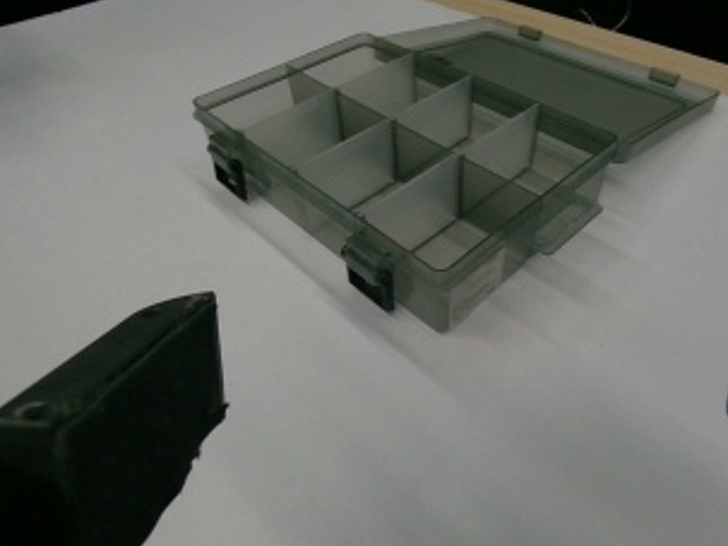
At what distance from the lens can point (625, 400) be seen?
0.192 m

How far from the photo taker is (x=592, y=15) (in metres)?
1.406

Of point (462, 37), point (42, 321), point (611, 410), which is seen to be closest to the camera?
point (611, 410)

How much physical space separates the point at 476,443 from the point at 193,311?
0.138 metres

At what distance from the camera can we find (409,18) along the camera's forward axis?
0.466m

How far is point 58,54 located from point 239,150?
311 mm

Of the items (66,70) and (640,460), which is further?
(66,70)

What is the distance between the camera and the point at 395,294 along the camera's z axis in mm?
233

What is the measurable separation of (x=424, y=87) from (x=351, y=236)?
16.0cm

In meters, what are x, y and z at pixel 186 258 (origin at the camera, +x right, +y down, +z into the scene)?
(-0.090, -0.007, 0.279)

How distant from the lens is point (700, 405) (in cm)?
18.6

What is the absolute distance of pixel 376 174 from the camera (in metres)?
0.286

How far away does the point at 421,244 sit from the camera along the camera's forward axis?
0.263 meters

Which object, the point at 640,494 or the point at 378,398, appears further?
the point at 378,398

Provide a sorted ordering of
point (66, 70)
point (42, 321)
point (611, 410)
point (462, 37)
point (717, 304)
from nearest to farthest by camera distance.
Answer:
point (611, 410) → point (717, 304) → point (42, 321) → point (462, 37) → point (66, 70)

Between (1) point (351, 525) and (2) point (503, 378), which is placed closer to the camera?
(1) point (351, 525)

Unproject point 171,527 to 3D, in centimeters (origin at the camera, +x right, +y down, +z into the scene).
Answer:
(-6.5, 8.7, 18.6)

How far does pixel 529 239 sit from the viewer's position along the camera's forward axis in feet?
0.697

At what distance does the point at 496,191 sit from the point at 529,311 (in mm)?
58

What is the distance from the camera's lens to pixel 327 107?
30.4 centimetres

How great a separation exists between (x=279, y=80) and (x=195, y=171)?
0.252 feet

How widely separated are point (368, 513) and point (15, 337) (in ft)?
0.606

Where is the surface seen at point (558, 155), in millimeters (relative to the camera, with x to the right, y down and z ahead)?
(107, -65, 276)
